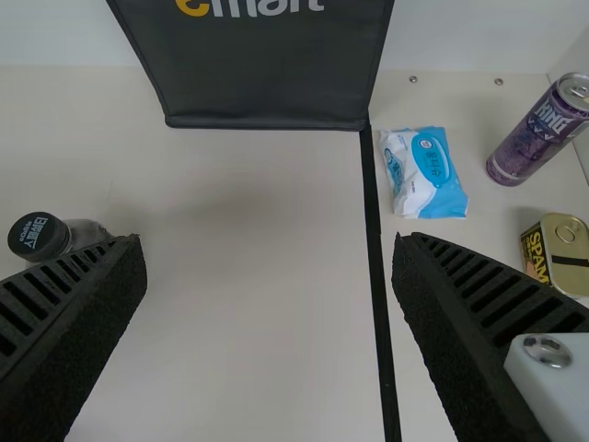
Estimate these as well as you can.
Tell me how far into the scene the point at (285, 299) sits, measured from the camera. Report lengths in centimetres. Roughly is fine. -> Depth: 43 cm.
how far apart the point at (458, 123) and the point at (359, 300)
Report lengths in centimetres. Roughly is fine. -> My estimate is 32 cm.
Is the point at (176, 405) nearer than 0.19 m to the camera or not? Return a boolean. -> false
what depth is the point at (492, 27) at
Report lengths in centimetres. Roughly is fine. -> Roughly 52 cm.
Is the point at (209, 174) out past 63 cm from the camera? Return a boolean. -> false
